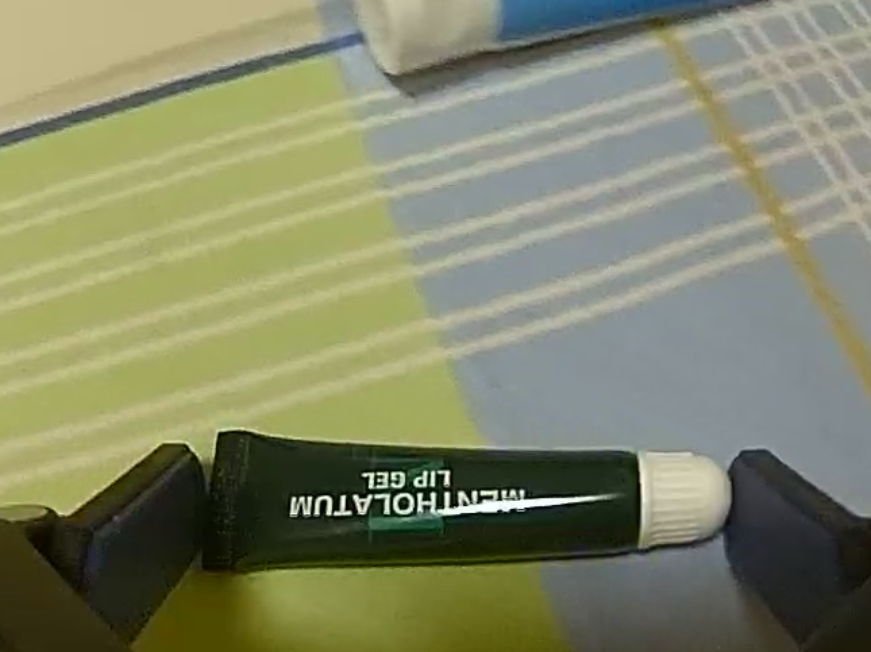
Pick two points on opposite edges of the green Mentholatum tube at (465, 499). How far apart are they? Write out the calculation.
Actual size ≈ 1.8 cm
Opposite edges: (465, 448), (465, 562)
Apparent size = 562 - 448 = 114 px
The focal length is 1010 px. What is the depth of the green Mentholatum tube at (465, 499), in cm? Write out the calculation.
Depth = focal length * actual size / apparent size = 1010 * 1.8 / 114 = 15.9 cm
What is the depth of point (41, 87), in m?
0.203
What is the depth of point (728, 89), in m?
0.208
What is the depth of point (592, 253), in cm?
18.7
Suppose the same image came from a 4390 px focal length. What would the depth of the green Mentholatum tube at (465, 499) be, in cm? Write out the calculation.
Depth = focal length * actual size / apparent size = 4390 * 1.8 / 114 = 69.3 cm
